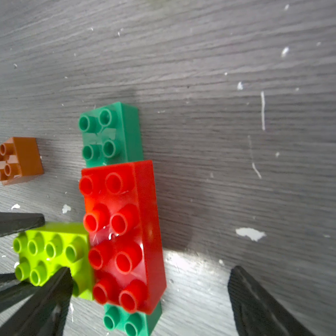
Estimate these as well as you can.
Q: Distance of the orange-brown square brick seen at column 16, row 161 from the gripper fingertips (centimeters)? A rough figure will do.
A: 14 cm
